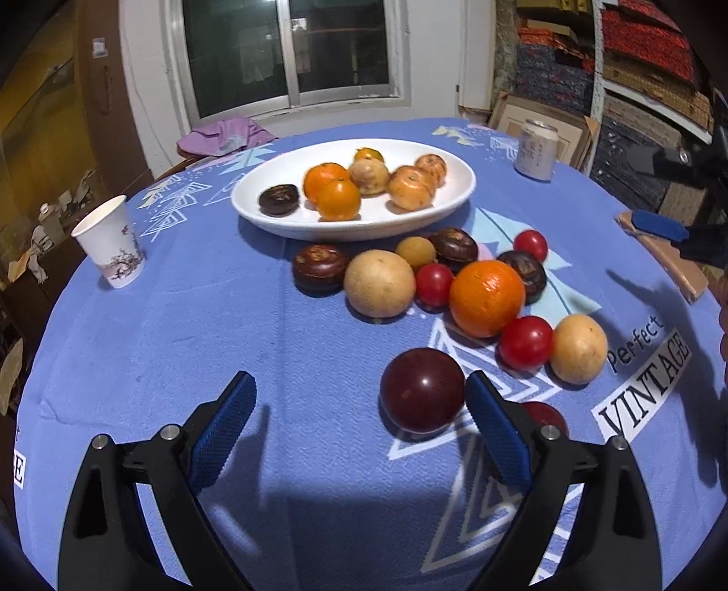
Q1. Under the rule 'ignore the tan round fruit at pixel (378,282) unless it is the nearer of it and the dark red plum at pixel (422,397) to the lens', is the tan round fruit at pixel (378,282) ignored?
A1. yes

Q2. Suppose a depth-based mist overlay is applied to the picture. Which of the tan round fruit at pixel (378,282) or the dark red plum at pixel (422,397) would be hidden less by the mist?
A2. the dark red plum

